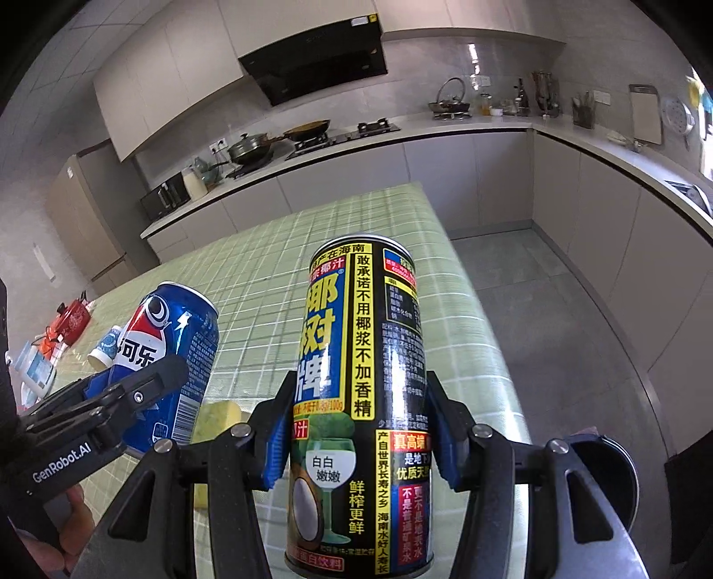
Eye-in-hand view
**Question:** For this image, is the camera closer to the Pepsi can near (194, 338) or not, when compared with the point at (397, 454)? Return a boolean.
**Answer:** False

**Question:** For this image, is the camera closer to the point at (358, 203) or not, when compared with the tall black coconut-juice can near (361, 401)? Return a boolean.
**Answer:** False

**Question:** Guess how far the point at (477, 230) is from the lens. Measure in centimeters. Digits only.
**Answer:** 170.2

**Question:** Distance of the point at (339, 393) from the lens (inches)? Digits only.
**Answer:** 3.0

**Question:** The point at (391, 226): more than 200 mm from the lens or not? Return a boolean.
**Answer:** True

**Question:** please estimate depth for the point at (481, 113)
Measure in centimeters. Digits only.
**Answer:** 145.8

